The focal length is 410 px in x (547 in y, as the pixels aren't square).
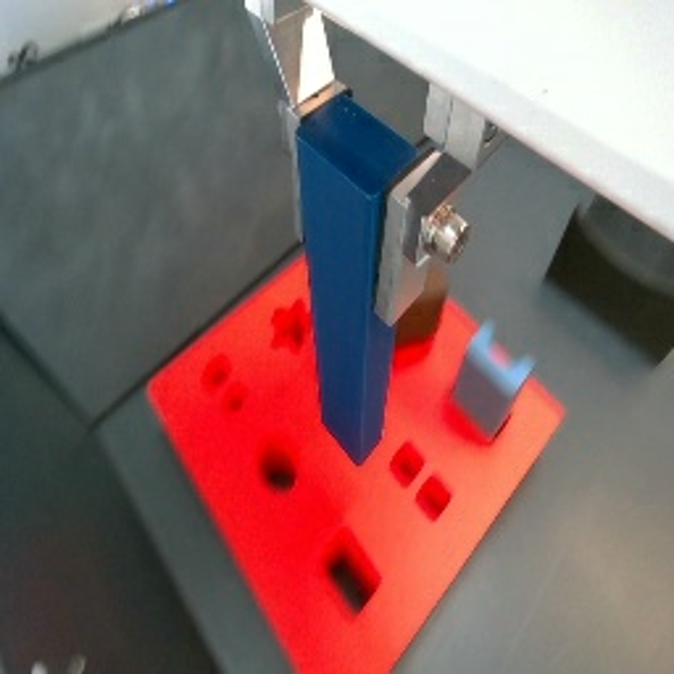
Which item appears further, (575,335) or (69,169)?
(575,335)

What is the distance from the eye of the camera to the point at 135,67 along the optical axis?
1.209 feet

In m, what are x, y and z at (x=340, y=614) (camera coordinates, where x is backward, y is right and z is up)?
(-0.250, 0.007, -0.126)

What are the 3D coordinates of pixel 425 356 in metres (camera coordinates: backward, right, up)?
(-0.336, 0.078, -0.010)

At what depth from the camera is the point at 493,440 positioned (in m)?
0.301

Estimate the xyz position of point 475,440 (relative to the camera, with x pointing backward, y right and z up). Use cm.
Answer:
(-30.1, 10.7, -5.6)

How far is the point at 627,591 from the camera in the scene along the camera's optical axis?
11.81 inches

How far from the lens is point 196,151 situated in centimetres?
39.9

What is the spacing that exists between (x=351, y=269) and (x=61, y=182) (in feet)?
1.046

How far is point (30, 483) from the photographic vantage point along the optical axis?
0.238 m

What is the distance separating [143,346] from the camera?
38.3 centimetres

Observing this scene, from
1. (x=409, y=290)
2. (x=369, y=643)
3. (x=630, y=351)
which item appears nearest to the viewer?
(x=409, y=290)

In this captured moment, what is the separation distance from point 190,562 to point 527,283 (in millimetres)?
383

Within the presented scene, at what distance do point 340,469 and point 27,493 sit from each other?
0.189 metres

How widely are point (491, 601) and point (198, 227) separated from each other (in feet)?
1.149

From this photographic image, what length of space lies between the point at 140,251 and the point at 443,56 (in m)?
0.358

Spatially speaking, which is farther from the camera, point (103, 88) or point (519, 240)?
point (519, 240)

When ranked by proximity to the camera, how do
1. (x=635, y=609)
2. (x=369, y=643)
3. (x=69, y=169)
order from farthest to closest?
(x=69, y=169) → (x=635, y=609) → (x=369, y=643)

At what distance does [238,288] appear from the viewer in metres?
0.427

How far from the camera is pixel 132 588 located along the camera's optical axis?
25.9 cm

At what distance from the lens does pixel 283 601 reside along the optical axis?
25.3 cm

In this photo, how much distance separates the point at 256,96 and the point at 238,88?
0.020 meters

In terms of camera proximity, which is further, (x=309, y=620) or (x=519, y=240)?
(x=519, y=240)
